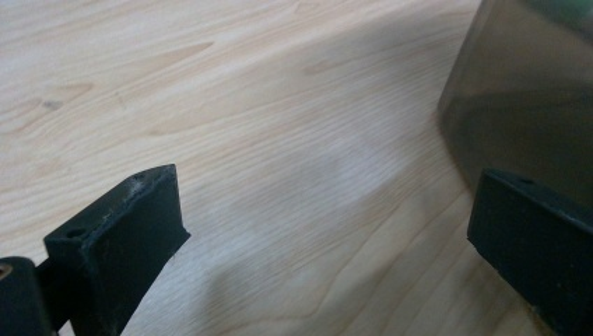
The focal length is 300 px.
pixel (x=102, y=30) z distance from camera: 19 centimetres
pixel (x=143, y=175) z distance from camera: 8 centimetres
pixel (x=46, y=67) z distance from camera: 17 centimetres
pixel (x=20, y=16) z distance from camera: 20 centimetres
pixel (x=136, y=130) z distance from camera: 15 centimetres
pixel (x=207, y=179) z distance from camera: 14 centimetres
